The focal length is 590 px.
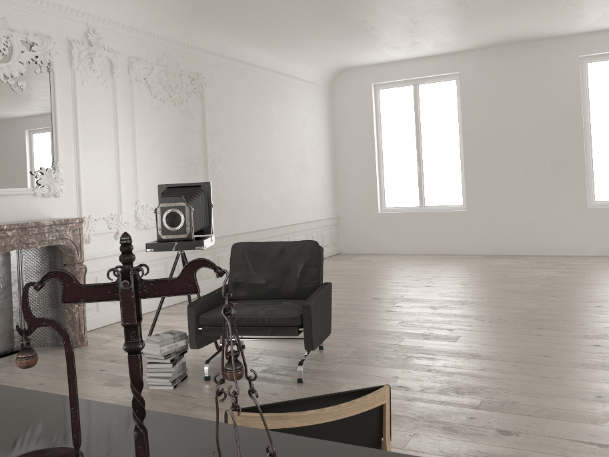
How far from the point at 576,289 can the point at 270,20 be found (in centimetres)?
537

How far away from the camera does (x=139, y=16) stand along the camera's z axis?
6956mm

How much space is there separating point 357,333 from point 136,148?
3426mm

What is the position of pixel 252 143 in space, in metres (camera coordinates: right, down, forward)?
(-0.84, -1.37, 9.39)

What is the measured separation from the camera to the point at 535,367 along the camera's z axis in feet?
14.9

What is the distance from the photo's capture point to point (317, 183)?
11534mm

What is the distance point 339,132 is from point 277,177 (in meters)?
2.69

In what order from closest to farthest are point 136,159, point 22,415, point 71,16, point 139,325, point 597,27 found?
point 139,325, point 22,415, point 71,16, point 136,159, point 597,27

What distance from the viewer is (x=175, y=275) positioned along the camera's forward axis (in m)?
7.67

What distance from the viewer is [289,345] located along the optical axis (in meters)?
5.44

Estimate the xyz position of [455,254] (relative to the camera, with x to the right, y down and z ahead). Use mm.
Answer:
(2870, 484, 11320)

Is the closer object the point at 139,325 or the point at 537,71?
the point at 139,325

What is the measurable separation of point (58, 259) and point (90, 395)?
1.87 m

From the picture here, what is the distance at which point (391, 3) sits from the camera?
25.3ft

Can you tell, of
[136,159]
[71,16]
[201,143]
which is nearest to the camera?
[71,16]

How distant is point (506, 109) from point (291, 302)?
7.58m

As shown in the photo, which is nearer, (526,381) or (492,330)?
(526,381)

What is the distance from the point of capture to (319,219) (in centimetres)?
1149

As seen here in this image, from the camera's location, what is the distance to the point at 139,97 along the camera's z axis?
706cm

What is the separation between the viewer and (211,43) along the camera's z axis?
27.2ft

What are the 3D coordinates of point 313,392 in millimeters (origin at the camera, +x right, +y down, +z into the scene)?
(64, 1135, 4208)

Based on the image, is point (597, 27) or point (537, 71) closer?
point (597, 27)

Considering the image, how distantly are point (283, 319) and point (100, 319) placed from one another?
3.02 meters
